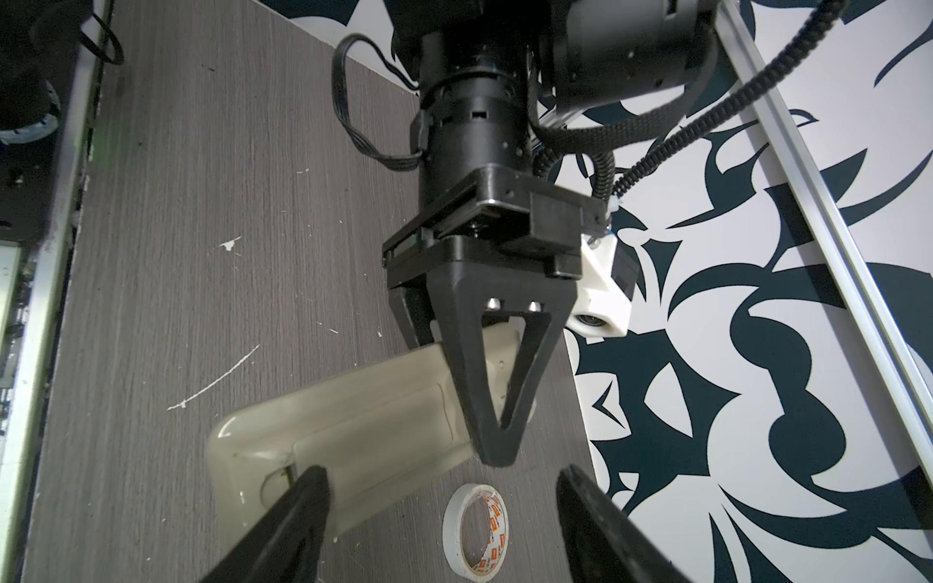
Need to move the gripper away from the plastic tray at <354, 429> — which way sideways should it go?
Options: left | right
right
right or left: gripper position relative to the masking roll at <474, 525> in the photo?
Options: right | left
left
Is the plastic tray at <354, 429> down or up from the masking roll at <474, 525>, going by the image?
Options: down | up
up
